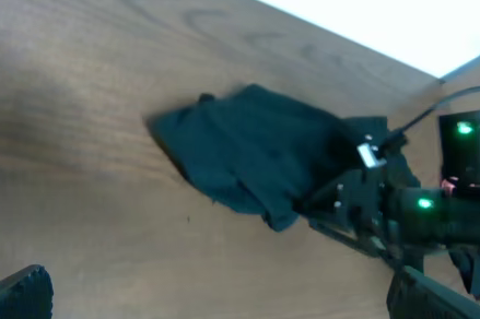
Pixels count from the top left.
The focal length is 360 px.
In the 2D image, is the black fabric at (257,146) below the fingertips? no
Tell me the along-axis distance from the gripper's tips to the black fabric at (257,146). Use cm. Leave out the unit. 29.0
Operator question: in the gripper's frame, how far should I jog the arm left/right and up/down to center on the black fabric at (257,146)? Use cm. right 4.7, down 9.0
